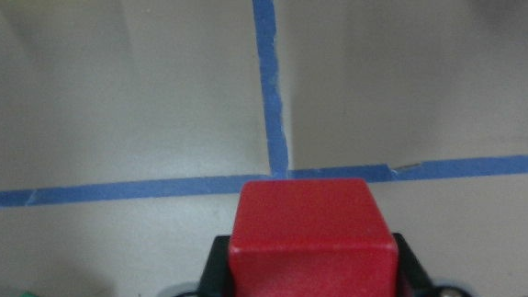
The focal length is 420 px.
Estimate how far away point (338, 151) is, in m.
0.21
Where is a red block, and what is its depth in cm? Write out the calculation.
Position in the image: (313, 252)
Endpoints: (230, 251), (397, 251)
Apparent size = 397 − 230 = 167 px
Real size ≈ 4.9 cm
Depth = focal length × real size / apparent size = 420 × 4.9 / 167 = 12.3 cm
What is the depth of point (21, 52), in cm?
21.3
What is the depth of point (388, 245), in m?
0.12
